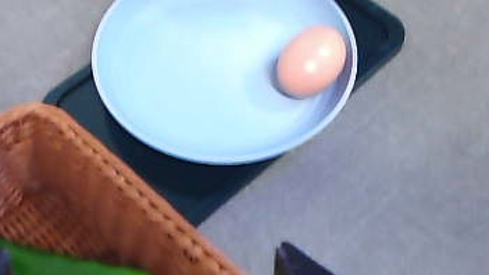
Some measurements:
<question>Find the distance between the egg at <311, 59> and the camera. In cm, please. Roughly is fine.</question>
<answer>47</answer>
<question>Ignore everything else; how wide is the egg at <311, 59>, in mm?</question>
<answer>59</answer>
